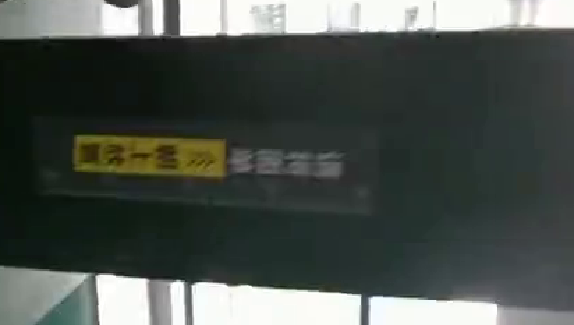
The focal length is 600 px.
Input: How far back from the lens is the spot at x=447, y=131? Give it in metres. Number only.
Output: 0.312
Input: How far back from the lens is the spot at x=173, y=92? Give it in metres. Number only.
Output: 0.330
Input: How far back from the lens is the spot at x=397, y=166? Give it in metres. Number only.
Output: 0.320
